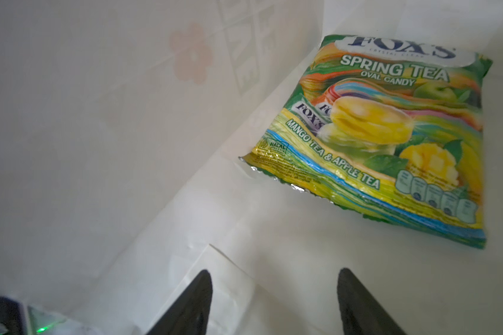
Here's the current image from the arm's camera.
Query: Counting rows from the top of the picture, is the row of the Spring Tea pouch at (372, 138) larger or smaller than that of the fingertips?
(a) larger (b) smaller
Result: (b) smaller
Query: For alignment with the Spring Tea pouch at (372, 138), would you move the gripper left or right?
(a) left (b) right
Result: (b) right
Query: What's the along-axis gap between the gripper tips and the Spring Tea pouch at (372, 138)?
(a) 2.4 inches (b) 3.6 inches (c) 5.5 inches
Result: (a) 2.4 inches
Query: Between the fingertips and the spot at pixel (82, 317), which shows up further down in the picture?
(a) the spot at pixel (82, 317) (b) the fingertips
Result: (a) the spot at pixel (82, 317)
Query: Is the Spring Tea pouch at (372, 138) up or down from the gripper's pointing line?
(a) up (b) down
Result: (a) up
